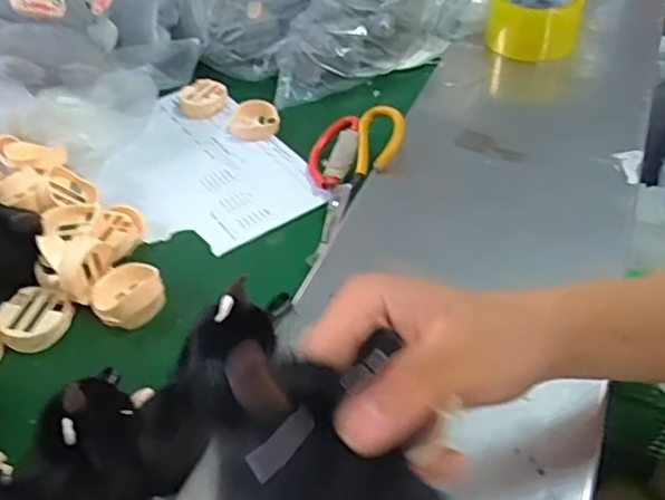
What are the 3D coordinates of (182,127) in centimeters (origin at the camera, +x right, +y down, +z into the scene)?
(-17.7, -14.4, 74.5)

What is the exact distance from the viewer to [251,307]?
0.460 meters

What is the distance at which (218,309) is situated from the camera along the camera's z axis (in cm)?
44.4

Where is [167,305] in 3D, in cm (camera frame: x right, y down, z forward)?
(-14.3, 4.8, 54.8)

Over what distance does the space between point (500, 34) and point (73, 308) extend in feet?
1.968

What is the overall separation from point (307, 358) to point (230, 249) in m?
0.367

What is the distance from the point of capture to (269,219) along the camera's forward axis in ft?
2.047

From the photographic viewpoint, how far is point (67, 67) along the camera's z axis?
0.685 m

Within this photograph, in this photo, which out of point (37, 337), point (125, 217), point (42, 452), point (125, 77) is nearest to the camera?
point (42, 452)

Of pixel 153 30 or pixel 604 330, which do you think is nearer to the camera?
pixel 604 330

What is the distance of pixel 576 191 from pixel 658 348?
289 millimetres

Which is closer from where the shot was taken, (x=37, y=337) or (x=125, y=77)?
(x=37, y=337)

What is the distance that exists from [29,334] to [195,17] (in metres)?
0.459

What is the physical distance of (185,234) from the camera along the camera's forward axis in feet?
2.020

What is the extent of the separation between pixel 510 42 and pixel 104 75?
1.663 ft

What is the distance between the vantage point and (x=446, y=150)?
25.05 inches

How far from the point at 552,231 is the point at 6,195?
526 mm

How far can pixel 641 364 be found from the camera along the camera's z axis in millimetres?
337

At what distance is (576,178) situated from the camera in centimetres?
60.8

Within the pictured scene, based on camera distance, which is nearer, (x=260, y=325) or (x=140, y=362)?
(x=260, y=325)

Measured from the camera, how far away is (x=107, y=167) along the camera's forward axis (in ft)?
2.222

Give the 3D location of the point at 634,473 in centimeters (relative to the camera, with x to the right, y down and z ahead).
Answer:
(49.2, 36.4, 103.1)

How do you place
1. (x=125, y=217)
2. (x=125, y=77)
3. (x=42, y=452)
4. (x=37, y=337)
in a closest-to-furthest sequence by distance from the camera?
(x=42, y=452) < (x=37, y=337) < (x=125, y=217) < (x=125, y=77)
